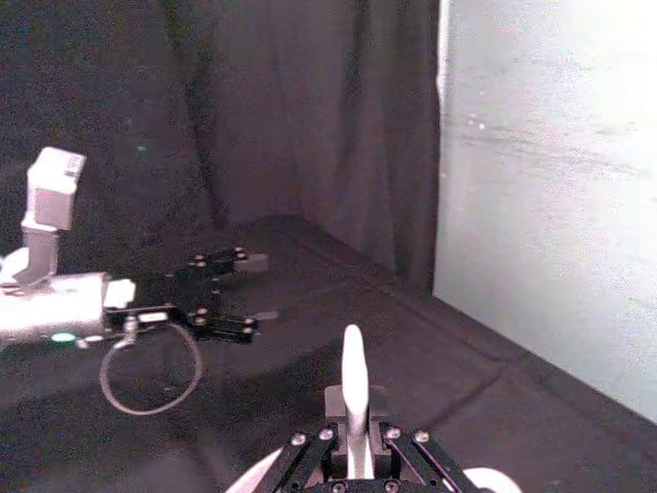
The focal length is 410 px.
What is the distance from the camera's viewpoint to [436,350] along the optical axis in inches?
18.39

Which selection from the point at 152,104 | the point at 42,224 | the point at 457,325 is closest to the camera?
the point at 42,224

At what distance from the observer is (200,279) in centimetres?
40.1

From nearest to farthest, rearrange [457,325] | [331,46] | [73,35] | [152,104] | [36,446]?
[36,446], [457,325], [73,35], [152,104], [331,46]

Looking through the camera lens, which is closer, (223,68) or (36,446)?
(36,446)

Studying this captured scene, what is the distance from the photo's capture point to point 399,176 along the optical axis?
895mm

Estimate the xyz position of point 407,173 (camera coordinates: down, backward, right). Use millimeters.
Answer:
(-163, -885, 173)

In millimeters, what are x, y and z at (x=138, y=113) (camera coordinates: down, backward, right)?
(-239, -717, -339)

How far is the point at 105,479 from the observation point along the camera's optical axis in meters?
0.343

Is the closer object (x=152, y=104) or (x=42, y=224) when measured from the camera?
(x=42, y=224)

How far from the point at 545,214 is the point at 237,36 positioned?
2.103 ft

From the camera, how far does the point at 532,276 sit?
774mm

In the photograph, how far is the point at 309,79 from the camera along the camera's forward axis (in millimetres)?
798

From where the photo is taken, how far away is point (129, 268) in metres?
0.750

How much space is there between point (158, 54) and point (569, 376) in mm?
766

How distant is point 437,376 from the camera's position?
433 millimetres

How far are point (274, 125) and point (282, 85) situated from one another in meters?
0.079

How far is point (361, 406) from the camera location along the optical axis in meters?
0.142

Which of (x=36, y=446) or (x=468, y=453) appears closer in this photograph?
(x=468, y=453)

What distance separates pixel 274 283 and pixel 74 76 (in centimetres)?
47.5

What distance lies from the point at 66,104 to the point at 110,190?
0.161 m

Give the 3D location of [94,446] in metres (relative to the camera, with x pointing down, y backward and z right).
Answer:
(0.186, -0.375, -0.218)

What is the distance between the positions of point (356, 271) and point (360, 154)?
1.087 ft
